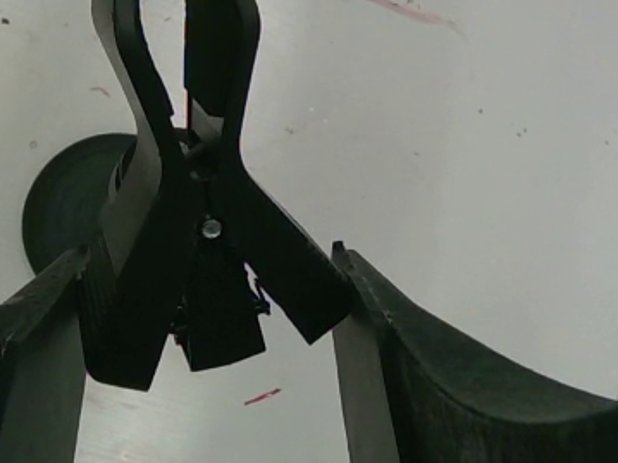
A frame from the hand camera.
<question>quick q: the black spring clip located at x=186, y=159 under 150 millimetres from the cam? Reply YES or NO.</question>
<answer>YES</answer>
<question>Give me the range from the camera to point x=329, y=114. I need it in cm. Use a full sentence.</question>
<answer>The distance from the camera to point x=329, y=114 is 44.3 centimetres.</answer>
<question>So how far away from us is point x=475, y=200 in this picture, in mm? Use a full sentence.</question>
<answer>Measured from the camera, point x=475, y=200 is 475 millimetres away.</answer>
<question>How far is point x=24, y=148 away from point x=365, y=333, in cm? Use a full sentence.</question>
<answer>Taking depth into account, point x=24, y=148 and point x=365, y=333 are 33.0 centimetres apart.</answer>
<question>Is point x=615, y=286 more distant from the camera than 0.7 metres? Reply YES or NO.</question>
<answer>NO</answer>
